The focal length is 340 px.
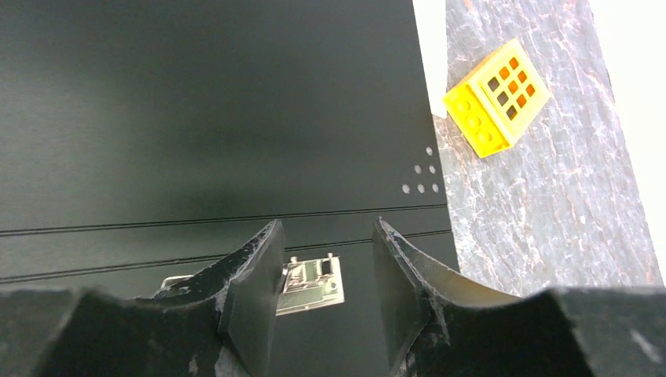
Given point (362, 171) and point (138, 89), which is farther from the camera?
point (362, 171)

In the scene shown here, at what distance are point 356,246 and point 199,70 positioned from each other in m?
0.143

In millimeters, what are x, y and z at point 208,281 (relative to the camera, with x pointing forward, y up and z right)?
(82, -22, -30)

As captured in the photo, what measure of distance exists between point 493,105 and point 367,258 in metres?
0.162

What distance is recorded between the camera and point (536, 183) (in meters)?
0.331

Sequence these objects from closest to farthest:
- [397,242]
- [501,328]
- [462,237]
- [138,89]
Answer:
1. [501,328]
2. [397,242]
3. [138,89]
4. [462,237]

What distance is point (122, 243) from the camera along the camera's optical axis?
16.2 cm

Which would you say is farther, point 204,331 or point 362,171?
point 362,171

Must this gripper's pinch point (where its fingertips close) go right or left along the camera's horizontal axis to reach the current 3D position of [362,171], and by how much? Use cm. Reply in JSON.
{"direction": "right", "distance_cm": 2.3}

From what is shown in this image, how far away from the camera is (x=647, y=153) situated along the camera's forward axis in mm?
447

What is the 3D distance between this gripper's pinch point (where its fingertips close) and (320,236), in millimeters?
63

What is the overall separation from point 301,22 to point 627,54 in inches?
19.53

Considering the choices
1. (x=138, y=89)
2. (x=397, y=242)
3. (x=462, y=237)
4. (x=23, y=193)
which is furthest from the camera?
(x=462, y=237)

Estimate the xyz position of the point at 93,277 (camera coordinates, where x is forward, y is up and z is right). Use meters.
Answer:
(0.154, -0.040, -0.109)

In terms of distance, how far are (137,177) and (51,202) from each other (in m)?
0.036

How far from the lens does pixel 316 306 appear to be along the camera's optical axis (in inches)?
7.86

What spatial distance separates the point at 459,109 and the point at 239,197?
198 mm

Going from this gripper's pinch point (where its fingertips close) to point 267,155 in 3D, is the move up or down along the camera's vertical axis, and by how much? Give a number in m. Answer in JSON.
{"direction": "up", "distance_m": 0.037}

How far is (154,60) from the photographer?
0.610 feet

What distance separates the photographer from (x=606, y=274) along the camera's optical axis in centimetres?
35.6

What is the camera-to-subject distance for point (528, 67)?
1.009 feet

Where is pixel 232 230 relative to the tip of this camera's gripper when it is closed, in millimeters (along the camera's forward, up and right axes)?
(38, -6, -53)

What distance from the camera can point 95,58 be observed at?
17.3 cm

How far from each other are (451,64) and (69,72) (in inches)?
11.19

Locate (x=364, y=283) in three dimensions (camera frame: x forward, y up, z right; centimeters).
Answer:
(21.9, -6.0, 2.2)

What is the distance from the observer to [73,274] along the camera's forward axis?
0.151 metres

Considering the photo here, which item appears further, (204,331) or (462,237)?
(462,237)
